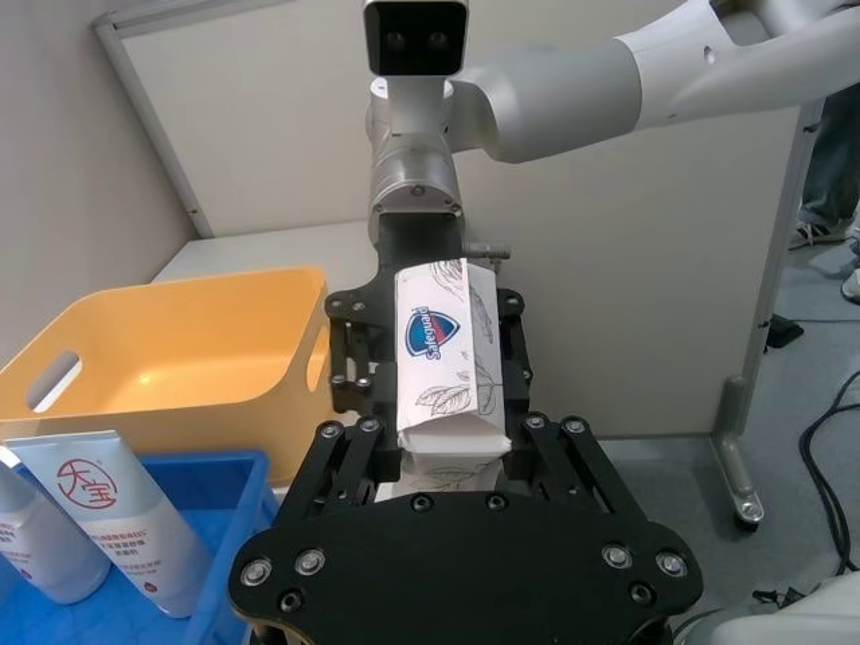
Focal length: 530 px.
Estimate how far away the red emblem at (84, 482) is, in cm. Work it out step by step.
Actual size ≈ 3.8 cm
Endpoints: (64, 463), (108, 506)
Size in the image = sqrt((108 - 64)^2 + (506 - 463)^2) = 62 px
Distance = focal length * actual size / size in the image = 530 * 3.8 / 62 = 32.5 cm
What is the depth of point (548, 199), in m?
0.851
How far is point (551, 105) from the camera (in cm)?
35.5
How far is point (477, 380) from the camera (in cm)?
15.1
